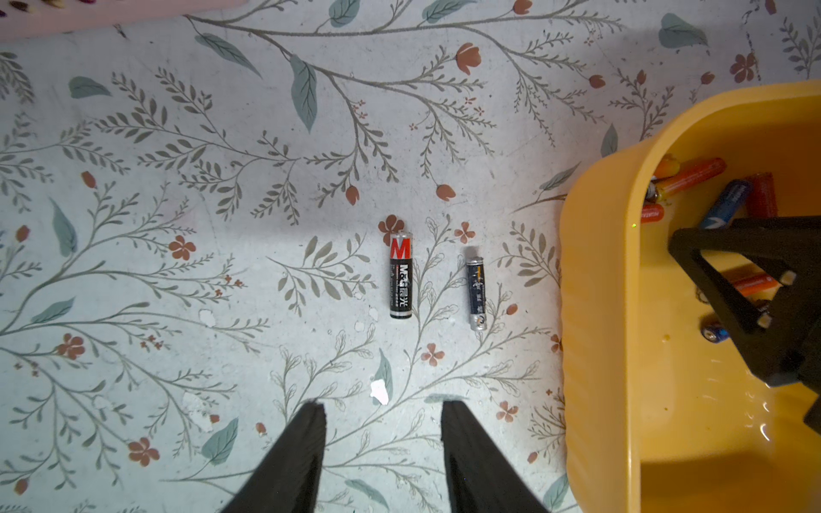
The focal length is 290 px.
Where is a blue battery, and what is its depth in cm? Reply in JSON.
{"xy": [728, 210], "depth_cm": 17.2}
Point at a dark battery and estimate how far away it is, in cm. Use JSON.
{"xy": [400, 239], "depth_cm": 16.9}
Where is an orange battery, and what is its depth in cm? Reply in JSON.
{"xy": [702, 172], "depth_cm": 17.2}
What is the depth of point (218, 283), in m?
0.178
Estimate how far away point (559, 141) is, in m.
0.180
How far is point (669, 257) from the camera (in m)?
0.181
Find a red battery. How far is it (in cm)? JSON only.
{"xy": [651, 210], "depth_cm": 16.8}
